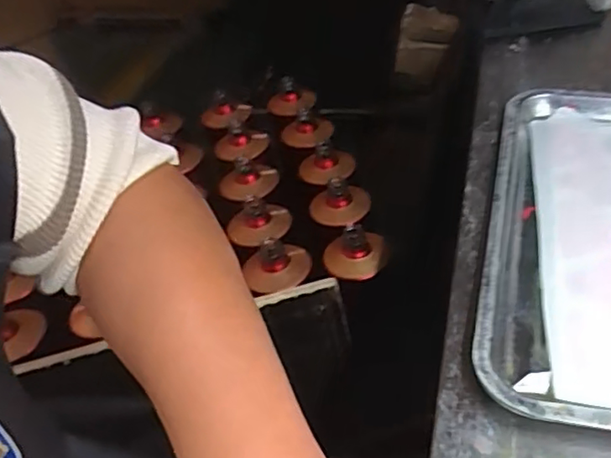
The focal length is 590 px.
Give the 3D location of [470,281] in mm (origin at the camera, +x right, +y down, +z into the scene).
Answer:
(111, 35, 384)

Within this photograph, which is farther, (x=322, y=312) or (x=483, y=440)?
(x=322, y=312)

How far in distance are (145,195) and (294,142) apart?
2.082 ft

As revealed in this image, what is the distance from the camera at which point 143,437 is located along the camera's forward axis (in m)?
0.311

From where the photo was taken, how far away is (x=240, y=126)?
96.4 centimetres

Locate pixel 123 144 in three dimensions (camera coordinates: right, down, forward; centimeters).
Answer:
(-8.9, -4.2, 32.3)

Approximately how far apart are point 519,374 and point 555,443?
42 millimetres

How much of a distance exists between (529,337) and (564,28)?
48.0 cm

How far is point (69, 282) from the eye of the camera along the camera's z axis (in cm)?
32.8

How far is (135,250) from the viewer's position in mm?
288

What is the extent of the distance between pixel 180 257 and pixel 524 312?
0.210m

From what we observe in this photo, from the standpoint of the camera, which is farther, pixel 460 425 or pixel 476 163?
pixel 476 163

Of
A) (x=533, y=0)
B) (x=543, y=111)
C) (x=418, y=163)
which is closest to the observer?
(x=543, y=111)

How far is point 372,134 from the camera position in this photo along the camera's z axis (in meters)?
1.547

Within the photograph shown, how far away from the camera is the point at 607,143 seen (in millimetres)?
479

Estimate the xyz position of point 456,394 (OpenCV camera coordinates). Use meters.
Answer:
(0.085, 0.094, 0.321)

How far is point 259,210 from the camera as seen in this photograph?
79.4 centimetres

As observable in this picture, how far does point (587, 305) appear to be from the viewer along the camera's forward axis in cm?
36.2

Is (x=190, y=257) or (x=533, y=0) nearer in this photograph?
(x=190, y=257)

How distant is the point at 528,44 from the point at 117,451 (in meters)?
0.588

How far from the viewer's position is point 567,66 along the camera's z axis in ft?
2.125

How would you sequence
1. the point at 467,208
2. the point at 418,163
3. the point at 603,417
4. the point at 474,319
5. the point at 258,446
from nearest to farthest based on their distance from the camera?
the point at 258,446 → the point at 603,417 → the point at 474,319 → the point at 467,208 → the point at 418,163

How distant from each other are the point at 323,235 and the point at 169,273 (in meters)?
0.665
